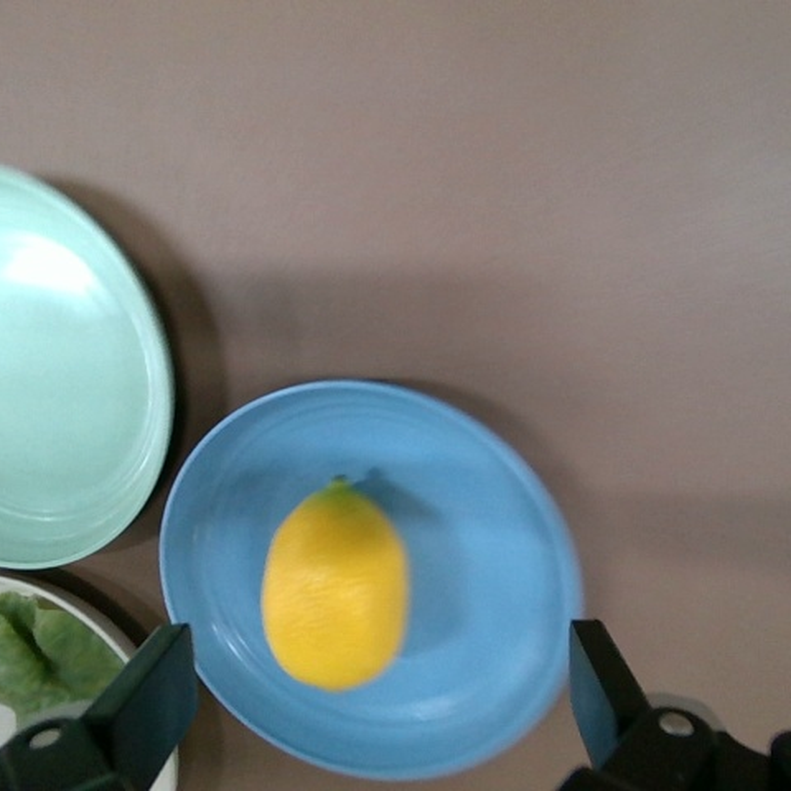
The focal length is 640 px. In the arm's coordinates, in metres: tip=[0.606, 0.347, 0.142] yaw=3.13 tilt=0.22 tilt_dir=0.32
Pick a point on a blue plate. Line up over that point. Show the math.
Blue plate: at (472, 493)
Where the gripper would land: (457, 479)
Gap right in the image ≈ 0.007 m
Gap up in the image ≈ -0.006 m
Image right, in the arm's axes = (cos(yaw), sin(yaw)) = (cos(3.13), sin(3.13)) = (-1.000, 0.012)
Image up, in the arm's axes = (-sin(yaw), cos(yaw)) = (-0.012, -1.000)
Move = gap right * image right + gap up * image up = 0.007 * (-1.000, 0.012) + (-0.006) * (-0.012, -1.000) = (-0.007, 0.006) m
Target = tip + move = (0.606, 0.347) + (-0.007, 0.006) = (0.599, 0.353) m
Distance to move = sqrt((-0.007)^2 + 0.006^2) = 0.009 m
Lined up already (within 0.02 m)? 0.009 < 0.02, so yes
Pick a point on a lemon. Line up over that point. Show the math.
Lemon: at (333, 585)
Where the gripper would land: (457, 479)
Gap right in the image ≈ -0.044 m
Gap up in the image ≈ -0.033 m
Image right, in the arm's axes = (cos(yaw), sin(yaw)) = (cos(3.13), sin(3.13)) = (-1.000, 0.012)
Image up, in the arm's axes = (-sin(yaw), cos(yaw)) = (-0.012, -1.000)
Move = gap right * image right + gap up * image up = -0.044 * (-1.000, 0.012) + (-0.033) * (-0.012, -1.000) = (0.044, 0.032) m
Target = tip + move = (0.606, 0.347) + (0.044, 0.032) = (0.650, 0.379) m
Distance to move = sqrt(0.044^2 + 0.032^2) = 0.054 m
Lined up already (within 0.02 m)? 0.054 >= 0.02, so no
